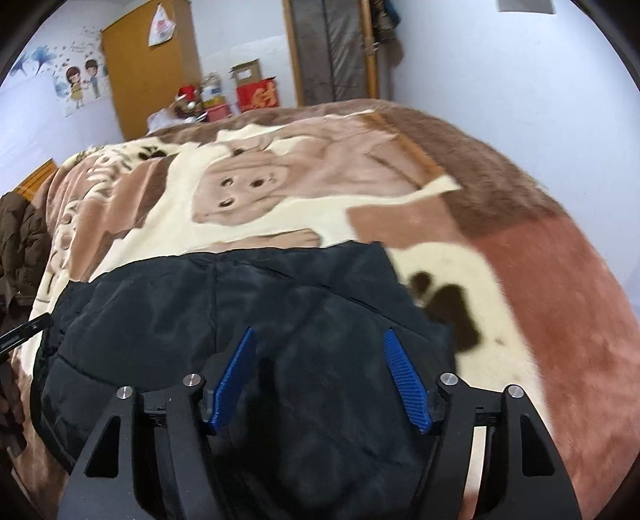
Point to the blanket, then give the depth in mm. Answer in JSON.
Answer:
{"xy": [359, 180], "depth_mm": 453}

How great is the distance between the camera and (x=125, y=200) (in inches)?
19.33

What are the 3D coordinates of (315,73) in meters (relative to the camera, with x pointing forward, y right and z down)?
(2.196, -0.026, -2.253)

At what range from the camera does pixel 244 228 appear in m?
0.398

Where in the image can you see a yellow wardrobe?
(148,68)

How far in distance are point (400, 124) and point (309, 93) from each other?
2.429 m

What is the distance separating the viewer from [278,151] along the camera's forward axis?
56.2 centimetres

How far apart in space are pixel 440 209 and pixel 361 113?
0.658 metres

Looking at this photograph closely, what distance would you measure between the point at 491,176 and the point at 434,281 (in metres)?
0.281

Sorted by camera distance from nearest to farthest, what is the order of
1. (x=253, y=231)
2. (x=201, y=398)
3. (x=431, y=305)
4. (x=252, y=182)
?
(x=201, y=398) < (x=431, y=305) < (x=253, y=231) < (x=252, y=182)

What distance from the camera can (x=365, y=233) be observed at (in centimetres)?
33.2

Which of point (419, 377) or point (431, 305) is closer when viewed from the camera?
point (419, 377)

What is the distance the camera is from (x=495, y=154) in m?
0.401

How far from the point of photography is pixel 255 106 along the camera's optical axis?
2.081 m

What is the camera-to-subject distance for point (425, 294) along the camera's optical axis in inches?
9.61

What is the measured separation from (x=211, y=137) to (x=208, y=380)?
1000 mm

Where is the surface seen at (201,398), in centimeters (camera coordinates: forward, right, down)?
(6.7, -3.8, 4.3)

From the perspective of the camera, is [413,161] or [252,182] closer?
[413,161]

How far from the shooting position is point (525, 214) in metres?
0.259
